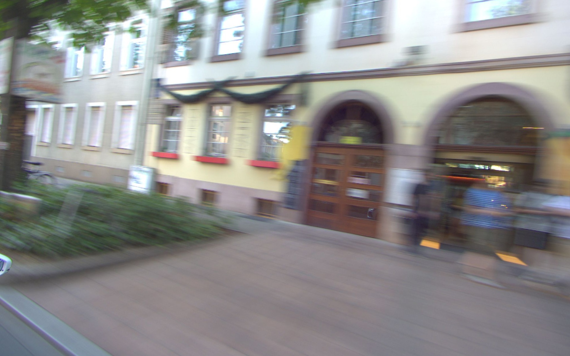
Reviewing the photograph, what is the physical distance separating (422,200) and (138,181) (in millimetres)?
10568

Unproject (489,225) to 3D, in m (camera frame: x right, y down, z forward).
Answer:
(3.35, 0.63, 4.83)

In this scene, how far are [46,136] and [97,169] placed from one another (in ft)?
19.9

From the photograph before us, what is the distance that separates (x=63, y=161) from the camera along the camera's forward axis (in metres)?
15.5

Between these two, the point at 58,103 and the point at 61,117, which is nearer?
the point at 58,103

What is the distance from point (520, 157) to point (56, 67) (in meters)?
10.5

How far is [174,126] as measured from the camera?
39.0 ft

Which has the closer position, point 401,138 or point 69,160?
point 401,138

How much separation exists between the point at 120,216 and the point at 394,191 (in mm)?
6160

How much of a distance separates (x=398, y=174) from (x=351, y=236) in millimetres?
1972

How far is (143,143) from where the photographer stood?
40.7ft

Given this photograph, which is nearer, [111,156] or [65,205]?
[65,205]

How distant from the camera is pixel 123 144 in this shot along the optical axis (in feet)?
44.0

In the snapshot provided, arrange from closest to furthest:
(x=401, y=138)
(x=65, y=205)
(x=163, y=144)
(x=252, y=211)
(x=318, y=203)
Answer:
(x=65, y=205) → (x=401, y=138) → (x=252, y=211) → (x=318, y=203) → (x=163, y=144)

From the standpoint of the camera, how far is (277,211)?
9108 millimetres

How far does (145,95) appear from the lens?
1237cm

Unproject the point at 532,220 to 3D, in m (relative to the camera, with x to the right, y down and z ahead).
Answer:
(4.54, 0.61, 5.40)

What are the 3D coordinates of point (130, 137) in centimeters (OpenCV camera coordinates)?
(-686, -207, 1293)

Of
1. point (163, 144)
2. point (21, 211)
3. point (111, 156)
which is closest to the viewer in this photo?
point (21, 211)

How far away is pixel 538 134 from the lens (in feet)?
25.5

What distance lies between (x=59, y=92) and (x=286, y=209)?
600 cm

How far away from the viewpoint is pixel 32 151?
61.3 feet

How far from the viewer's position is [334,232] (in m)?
8.21
